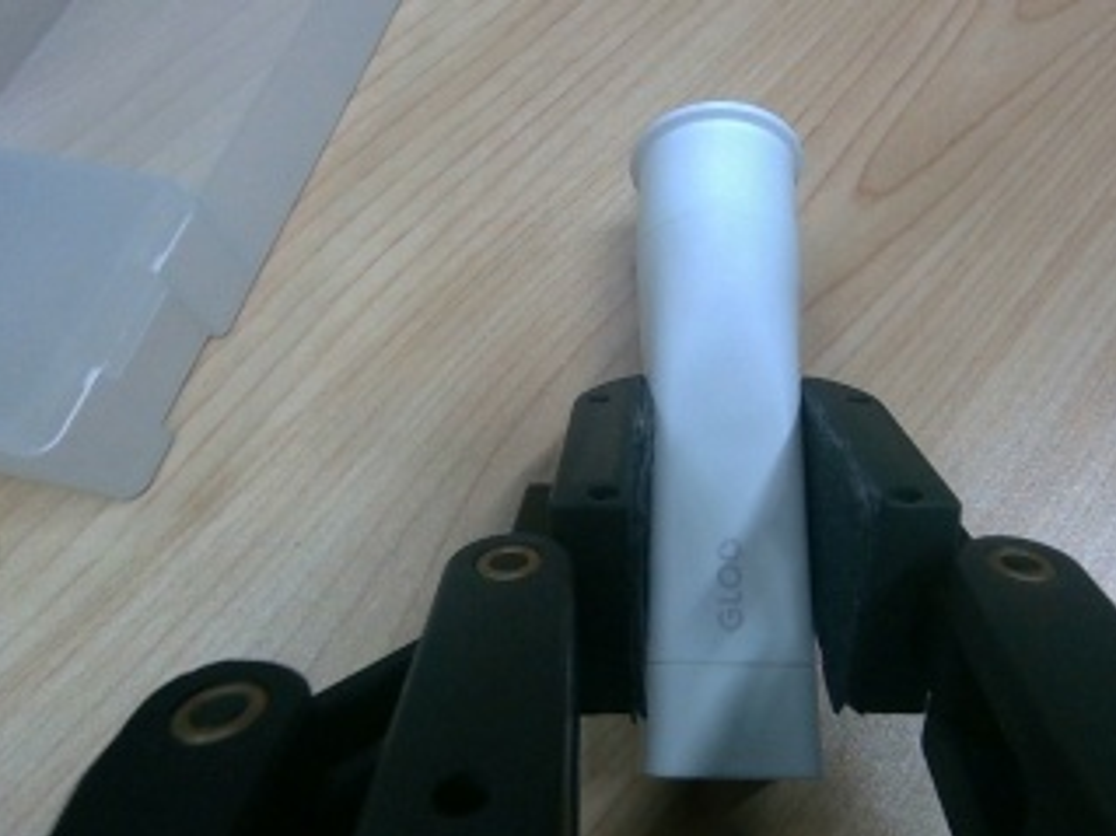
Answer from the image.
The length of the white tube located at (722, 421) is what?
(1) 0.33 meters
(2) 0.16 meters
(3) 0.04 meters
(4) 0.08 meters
4
